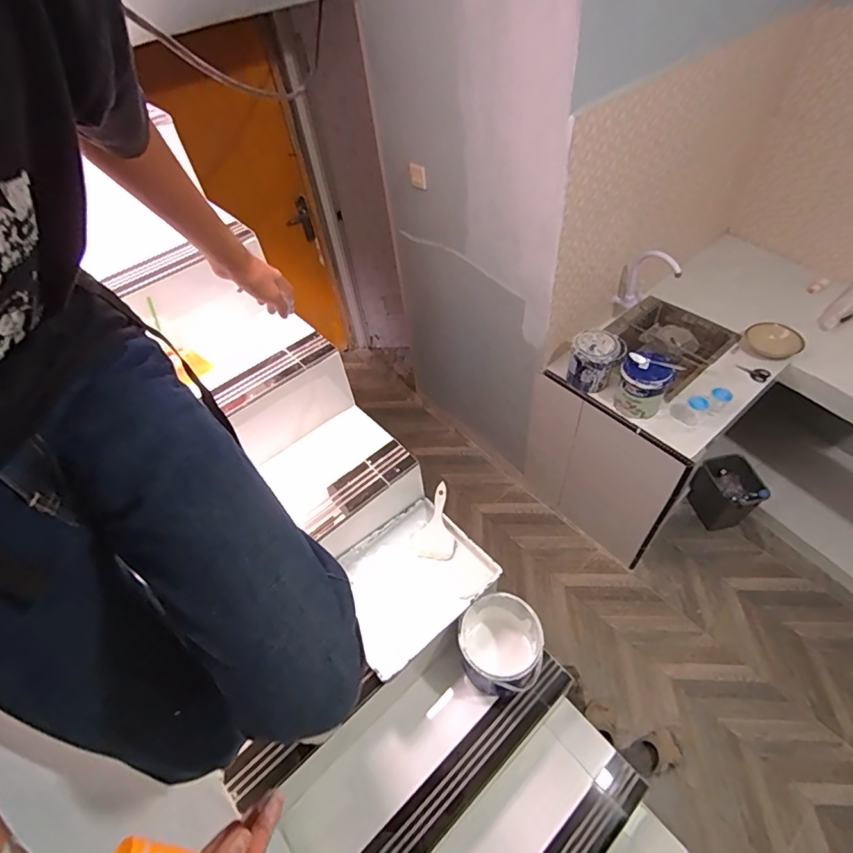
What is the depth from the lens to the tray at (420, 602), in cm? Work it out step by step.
Opposite edges: (369, 667), (489, 556)
True span parallel to the image plane ≈ 37.4 cm
Span in pixels = sqrt((489 - 369)^2 + (667 - 556)^2) = 163 px
Focal length ≈ 470 px
Depth = focal length * true span / span in pixels = 470 * 37.4 / 163 = 107.8 cm
